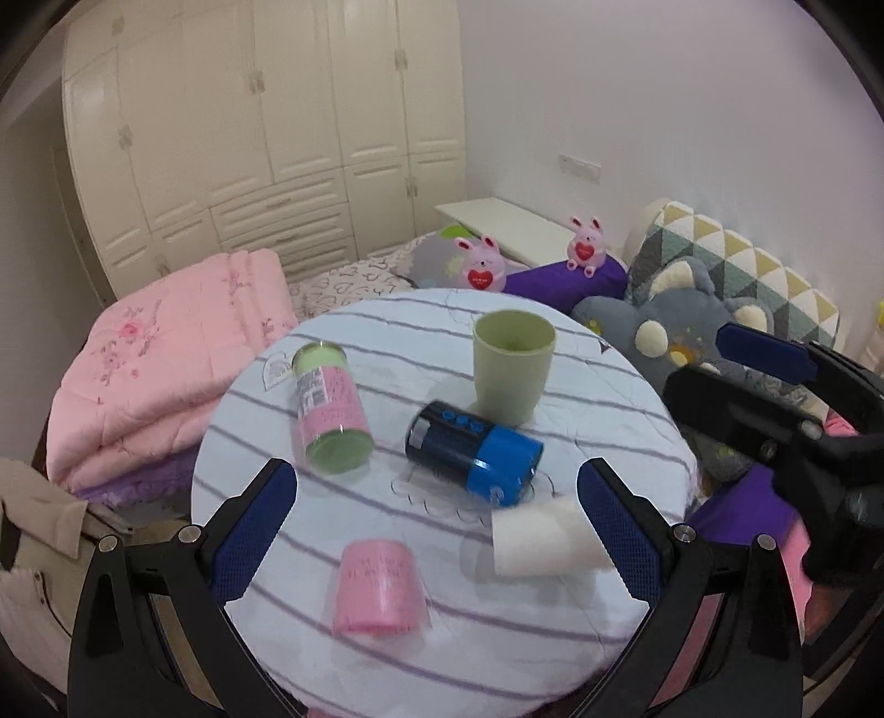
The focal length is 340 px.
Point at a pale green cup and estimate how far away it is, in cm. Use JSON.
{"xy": [511, 402], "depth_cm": 31.9}
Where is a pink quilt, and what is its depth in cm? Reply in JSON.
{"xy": [152, 392], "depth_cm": 62.6}
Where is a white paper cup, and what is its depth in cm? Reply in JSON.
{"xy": [538, 539], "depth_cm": 20.5}
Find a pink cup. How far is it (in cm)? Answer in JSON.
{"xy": [379, 584], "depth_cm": 18.5}
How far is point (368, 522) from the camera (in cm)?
27.4
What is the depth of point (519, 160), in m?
1.487
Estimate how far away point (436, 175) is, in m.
1.901
